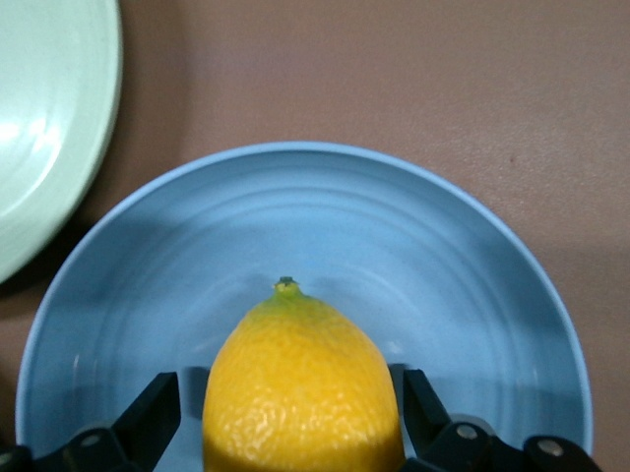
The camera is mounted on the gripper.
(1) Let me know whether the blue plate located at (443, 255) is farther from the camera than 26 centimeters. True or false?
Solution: false
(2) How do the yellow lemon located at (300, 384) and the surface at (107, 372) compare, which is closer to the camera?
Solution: the yellow lemon located at (300, 384)
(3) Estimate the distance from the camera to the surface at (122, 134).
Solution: 15.0 centimeters
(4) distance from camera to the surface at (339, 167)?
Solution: 12.9 centimeters
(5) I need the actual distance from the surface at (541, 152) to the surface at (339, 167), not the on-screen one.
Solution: 8.2 centimeters
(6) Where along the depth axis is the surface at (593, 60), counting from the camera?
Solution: 14.3 centimeters
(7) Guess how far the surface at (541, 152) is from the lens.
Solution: 14.6 centimeters
